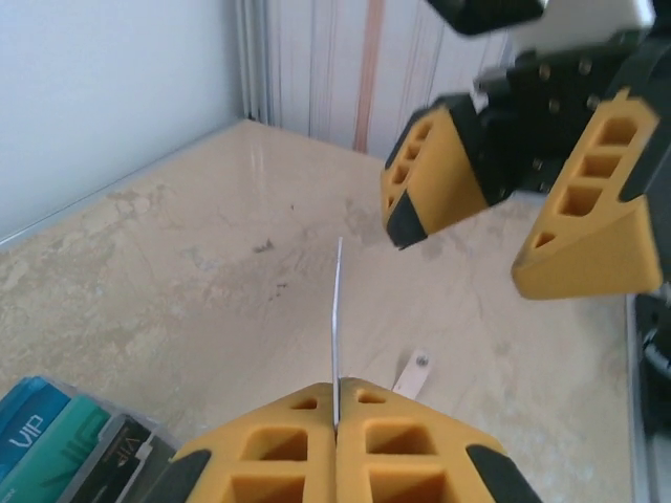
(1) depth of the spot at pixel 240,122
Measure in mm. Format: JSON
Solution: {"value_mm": 837}
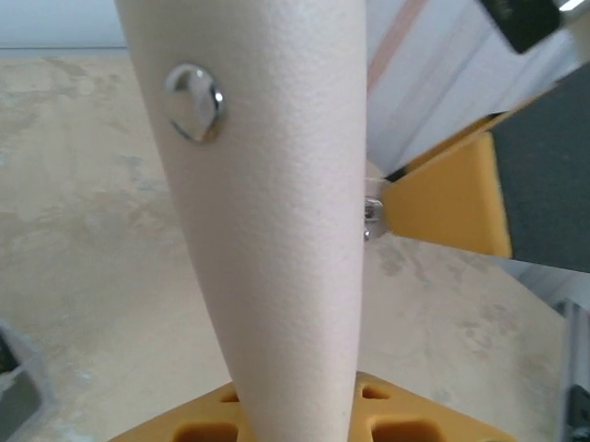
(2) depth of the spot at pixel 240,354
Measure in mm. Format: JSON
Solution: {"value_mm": 48}
